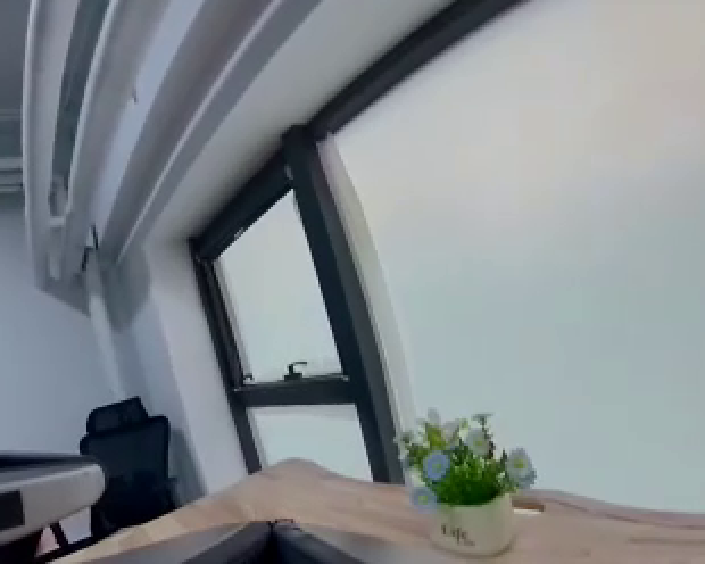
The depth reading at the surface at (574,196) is 74.6 centimetres.
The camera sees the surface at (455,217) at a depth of 93.9 centimetres.
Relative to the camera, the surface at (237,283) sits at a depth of 164.9 centimetres.
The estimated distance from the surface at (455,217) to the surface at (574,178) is 30.4 centimetres.
